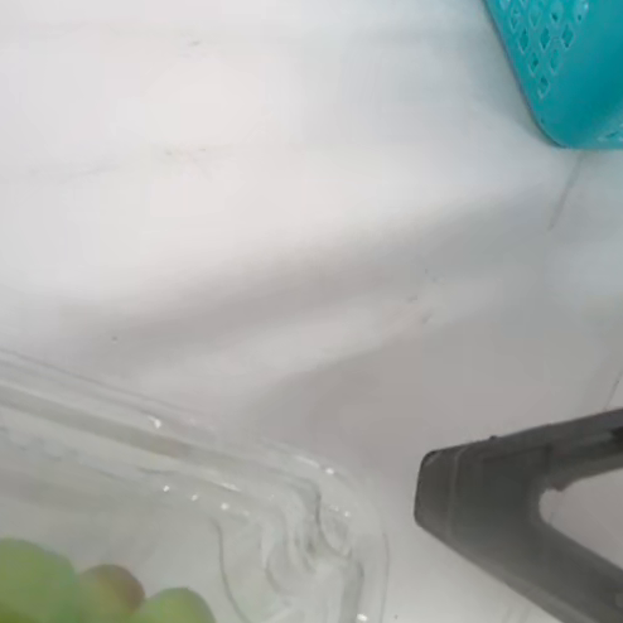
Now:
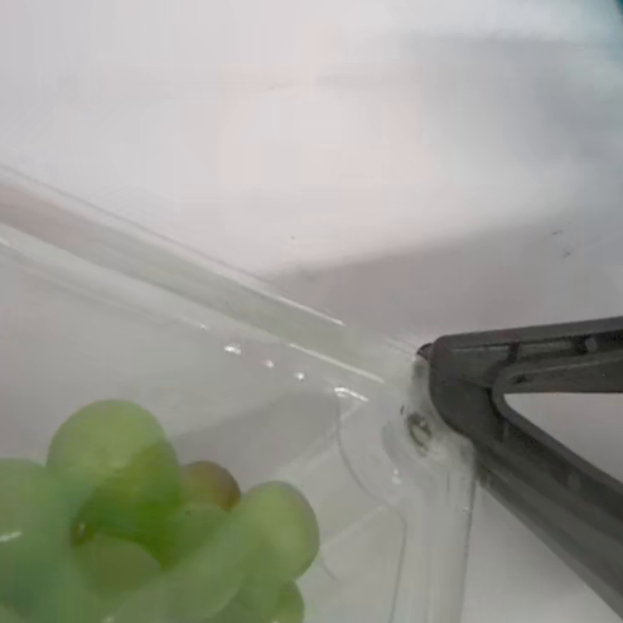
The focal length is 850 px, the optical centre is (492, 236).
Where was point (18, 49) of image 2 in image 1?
out of view
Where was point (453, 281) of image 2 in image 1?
[296, 365]
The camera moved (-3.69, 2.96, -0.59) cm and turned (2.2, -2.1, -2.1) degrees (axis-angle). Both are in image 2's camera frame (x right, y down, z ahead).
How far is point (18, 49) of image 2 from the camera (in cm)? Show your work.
In image 1: out of view, so can't triangulate
Depth by eye ≈ 21.9 cm
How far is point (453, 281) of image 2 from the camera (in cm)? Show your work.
In image 1: (296, 365)
Lens distortion: small, but non-square pixels can throw off triangulation
Depth by eye ≈ 24.9 cm
